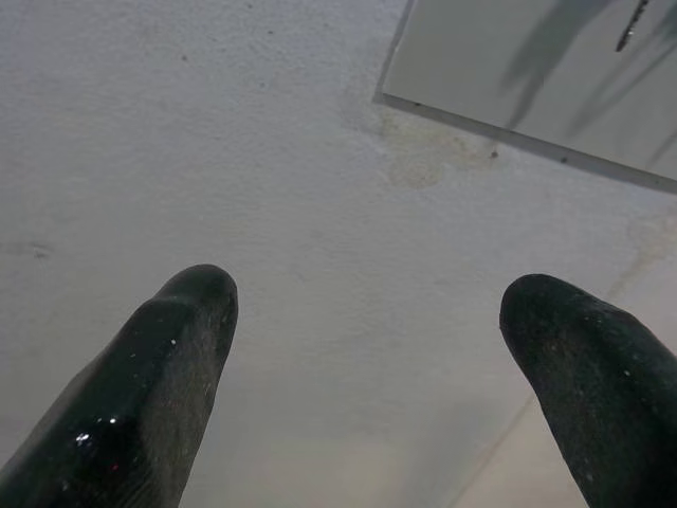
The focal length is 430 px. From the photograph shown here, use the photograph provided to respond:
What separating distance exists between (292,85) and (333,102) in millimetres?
27

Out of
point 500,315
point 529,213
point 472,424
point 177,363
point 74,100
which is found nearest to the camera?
point 177,363

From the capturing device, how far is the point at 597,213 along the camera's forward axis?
1.110 ft

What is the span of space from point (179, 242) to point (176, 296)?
25.5 cm

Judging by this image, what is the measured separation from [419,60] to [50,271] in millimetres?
305

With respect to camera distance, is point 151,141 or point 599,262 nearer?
point 151,141

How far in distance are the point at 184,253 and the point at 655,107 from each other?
34.7cm

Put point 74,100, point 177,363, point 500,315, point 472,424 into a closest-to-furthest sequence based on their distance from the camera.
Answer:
point 177,363
point 500,315
point 74,100
point 472,424

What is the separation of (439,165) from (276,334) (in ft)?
0.66

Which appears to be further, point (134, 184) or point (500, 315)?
point (134, 184)

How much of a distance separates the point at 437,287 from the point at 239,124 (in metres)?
0.21

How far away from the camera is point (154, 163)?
0.925 ft

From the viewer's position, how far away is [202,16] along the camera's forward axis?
236mm

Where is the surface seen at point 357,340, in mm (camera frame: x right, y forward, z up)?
(14, 397, -79)

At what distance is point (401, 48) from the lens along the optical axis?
0.25 m

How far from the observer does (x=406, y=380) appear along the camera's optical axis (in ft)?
1.44

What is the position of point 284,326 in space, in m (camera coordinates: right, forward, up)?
(-0.051, 0.377, -0.063)

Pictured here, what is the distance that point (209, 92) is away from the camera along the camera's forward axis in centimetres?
25.9

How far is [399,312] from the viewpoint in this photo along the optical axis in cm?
38.1

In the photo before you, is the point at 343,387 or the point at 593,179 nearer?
the point at 593,179

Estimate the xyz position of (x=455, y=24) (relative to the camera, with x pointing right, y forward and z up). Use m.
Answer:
(0.066, 0.248, 0.134)

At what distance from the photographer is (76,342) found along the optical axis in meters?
0.37

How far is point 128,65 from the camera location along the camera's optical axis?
247 mm
